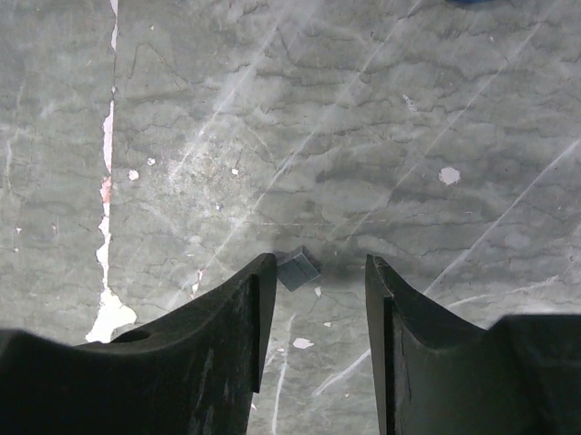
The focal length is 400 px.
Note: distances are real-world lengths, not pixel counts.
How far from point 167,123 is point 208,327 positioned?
0.080 meters

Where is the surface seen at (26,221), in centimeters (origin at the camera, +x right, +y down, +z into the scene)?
(-9.8, 0.2, 16.0)

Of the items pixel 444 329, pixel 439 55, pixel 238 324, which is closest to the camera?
pixel 444 329

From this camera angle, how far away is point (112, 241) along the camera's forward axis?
161 millimetres

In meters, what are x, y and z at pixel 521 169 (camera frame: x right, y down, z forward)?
(0.082, -0.017, 0.133)

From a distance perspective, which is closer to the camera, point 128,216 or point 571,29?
point 571,29

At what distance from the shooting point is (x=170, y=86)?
133 millimetres

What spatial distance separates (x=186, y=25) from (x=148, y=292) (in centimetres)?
10.3

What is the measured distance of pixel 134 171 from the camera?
14.7 centimetres

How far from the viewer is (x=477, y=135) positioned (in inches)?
5.12

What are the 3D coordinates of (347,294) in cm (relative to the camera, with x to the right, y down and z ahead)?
(2.4, 3.2, 16.2)

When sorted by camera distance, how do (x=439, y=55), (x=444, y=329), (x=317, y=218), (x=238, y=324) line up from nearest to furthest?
(x=444, y=329) < (x=238, y=324) < (x=439, y=55) < (x=317, y=218)

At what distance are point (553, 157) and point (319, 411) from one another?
0.505 ft

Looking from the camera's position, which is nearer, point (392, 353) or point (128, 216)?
point (392, 353)

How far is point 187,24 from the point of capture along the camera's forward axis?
0.125 metres

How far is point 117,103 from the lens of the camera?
0.451 ft

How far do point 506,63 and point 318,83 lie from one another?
0.199 ft

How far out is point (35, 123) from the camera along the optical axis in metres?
0.143

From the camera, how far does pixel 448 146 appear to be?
0.435ft

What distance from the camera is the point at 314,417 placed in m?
0.196

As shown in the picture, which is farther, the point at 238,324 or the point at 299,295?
the point at 299,295

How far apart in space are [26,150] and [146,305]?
0.072 m

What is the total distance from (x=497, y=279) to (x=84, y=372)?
0.152 meters
